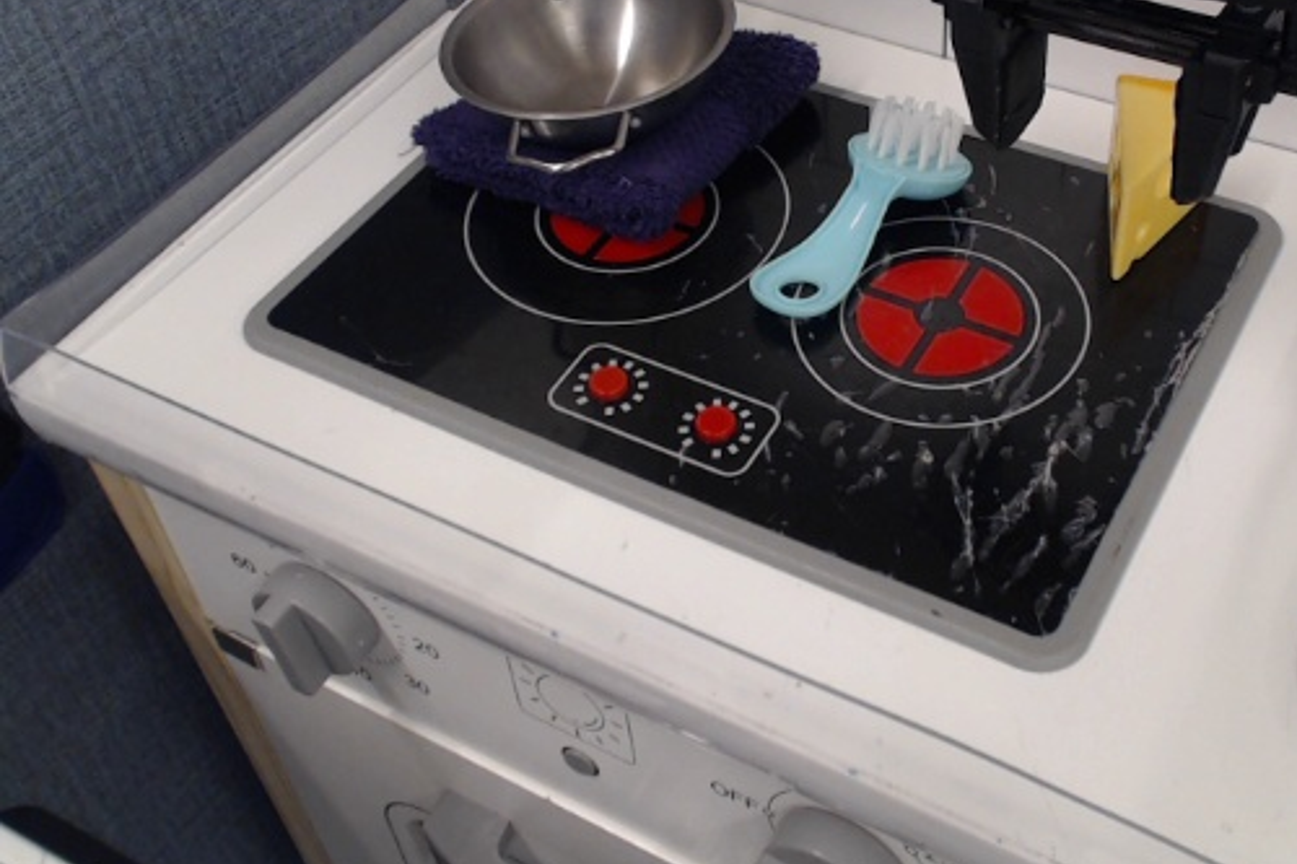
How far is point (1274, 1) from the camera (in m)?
0.362
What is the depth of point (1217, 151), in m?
0.392
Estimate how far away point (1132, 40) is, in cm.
39.4
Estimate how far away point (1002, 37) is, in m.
0.407
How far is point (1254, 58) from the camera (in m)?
0.375
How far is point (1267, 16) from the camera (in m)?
0.376
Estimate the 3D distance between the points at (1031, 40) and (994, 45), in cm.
2.2
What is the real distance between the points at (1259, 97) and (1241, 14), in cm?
3.3
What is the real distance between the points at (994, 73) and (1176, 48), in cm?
4.9
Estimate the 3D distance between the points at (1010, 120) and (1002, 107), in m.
0.009
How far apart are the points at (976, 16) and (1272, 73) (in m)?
0.076
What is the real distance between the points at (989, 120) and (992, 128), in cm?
0.3
